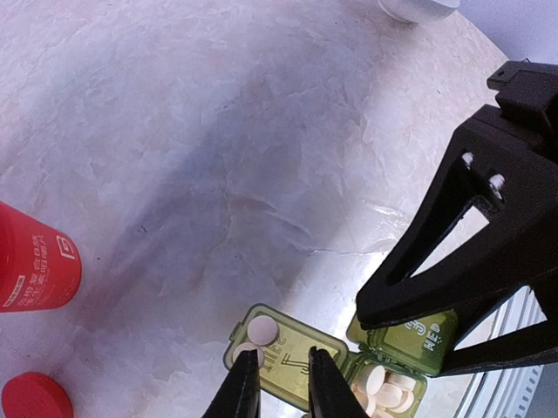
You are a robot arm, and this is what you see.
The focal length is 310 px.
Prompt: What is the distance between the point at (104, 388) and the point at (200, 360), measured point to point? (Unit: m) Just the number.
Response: 0.070

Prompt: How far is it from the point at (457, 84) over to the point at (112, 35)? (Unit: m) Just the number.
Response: 0.379

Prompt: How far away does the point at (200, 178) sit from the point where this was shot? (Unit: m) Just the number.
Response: 0.205

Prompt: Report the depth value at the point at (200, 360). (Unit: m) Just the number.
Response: 0.174

